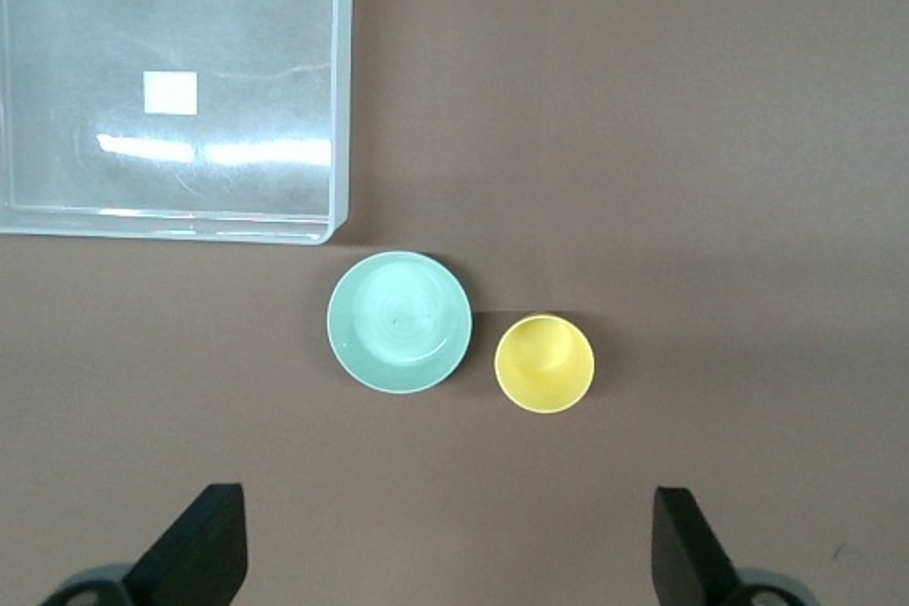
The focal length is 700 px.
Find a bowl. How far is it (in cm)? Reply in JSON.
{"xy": [399, 322], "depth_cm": 61.5}
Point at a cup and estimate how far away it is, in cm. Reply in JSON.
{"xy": [544, 363], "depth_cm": 60.1}
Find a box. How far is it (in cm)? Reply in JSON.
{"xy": [340, 81], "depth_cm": 53.8}
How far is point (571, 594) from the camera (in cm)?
64.2
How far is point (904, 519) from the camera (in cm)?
63.5
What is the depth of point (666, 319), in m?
0.615
